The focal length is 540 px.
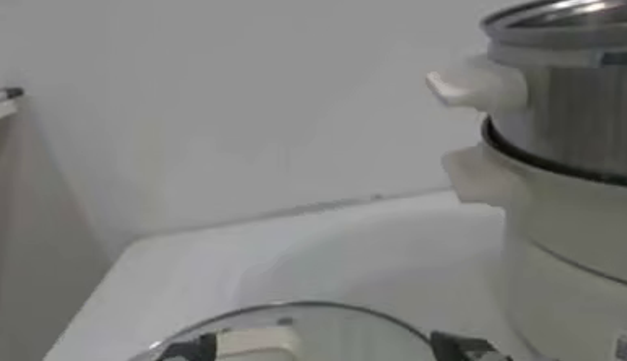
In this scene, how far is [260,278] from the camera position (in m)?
0.544

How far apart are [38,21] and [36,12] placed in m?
0.011

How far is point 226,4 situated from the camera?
616 millimetres

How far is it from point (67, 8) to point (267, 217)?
34.1cm

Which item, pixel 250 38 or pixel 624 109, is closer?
pixel 624 109

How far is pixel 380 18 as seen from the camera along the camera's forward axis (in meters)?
0.617

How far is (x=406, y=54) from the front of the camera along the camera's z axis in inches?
24.73

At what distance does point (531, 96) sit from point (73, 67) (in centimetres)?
54.2

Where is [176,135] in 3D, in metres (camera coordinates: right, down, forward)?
(-0.171, -0.055, 0.664)

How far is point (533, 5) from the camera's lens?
0.424 metres

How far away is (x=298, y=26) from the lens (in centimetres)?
62.2

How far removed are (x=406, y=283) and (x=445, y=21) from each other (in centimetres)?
30.7

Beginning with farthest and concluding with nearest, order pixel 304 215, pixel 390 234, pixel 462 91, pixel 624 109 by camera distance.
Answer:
pixel 304 215, pixel 390 234, pixel 462 91, pixel 624 109

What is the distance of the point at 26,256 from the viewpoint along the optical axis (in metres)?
0.720

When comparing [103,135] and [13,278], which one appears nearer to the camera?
[103,135]

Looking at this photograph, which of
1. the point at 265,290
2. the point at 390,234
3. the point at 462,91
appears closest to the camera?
the point at 462,91

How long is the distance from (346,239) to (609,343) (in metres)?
0.325

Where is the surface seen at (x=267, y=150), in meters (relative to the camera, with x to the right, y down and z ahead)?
(-0.058, -0.036, 0.668)

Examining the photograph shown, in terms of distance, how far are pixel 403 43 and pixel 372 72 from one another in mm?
47

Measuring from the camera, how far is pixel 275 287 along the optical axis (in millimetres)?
520

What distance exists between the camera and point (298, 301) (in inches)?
19.25

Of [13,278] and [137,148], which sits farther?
[13,278]

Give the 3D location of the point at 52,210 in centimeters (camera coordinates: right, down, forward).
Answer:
(-34.8, 4.0, 69.7)
